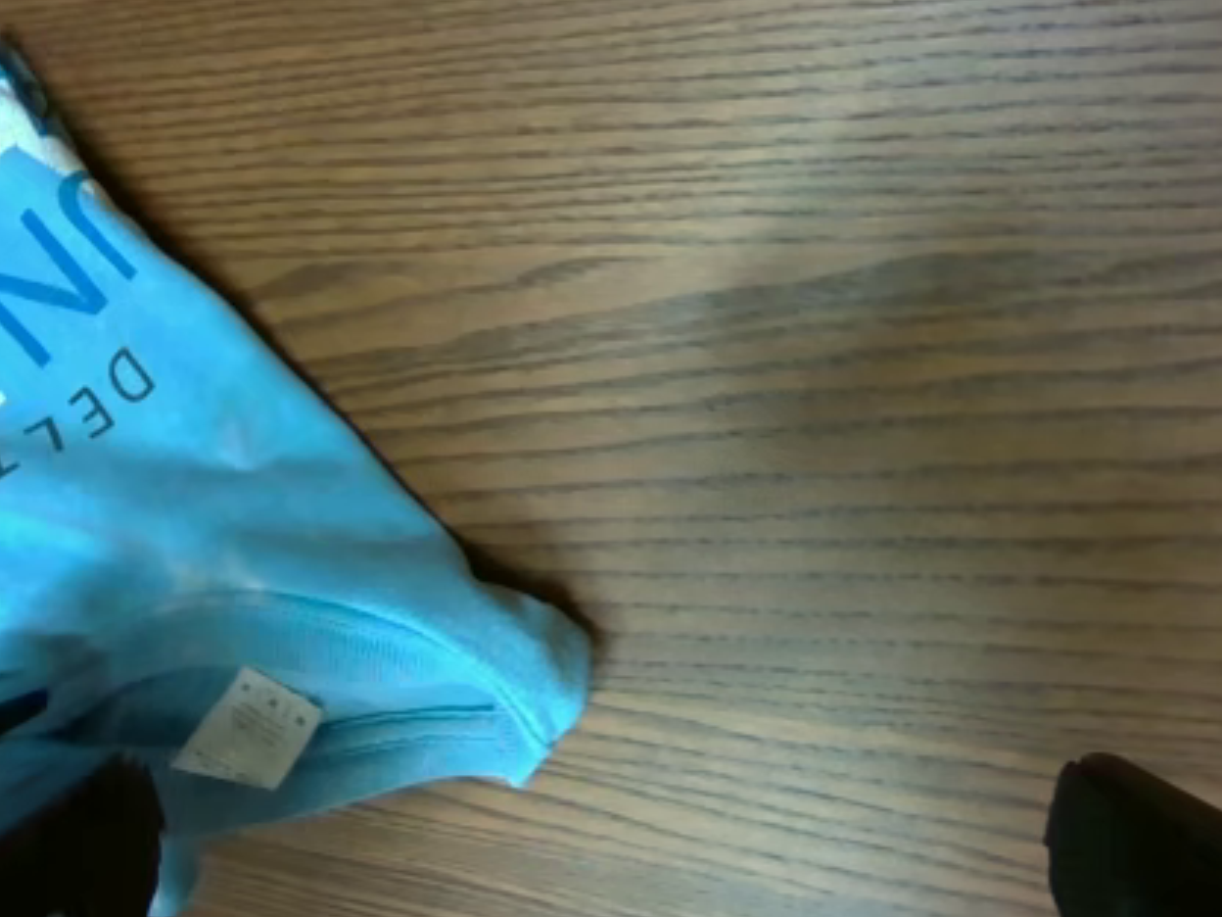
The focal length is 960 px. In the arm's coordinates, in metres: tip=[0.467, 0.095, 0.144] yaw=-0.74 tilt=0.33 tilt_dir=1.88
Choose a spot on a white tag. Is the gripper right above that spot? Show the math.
White tag: pixel (254, 733)
Where the gripper would land: (779, 445)
Gap right in the picture ~ -0.143 m
Gap up in the picture ~ -0.093 m
Picture right, in the arm's axes = (cos(yaw), sin(yaw)) = (cos(-0.74), sin(-0.74)) = (0.738, -0.674)
Picture up, in the arm's axes = (-sin(yaw), cos(yaw)) = (0.674, 0.738)
Move = gap right * picture right + gap up * picture up = -0.143 * (0.738, -0.674) + (-0.093) * (0.674, 0.738) = (-0.168, 0.028) m
Goal = tip + move = (0.467, 0.095) + (-0.168, 0.028) = (0.299, 0.123) m
Distance to move = sqrt((-0.168)**2 + 0.028**2) = 0.170 m
Lined up (within 0.02 m)? 0.170 >= 0.02, so no
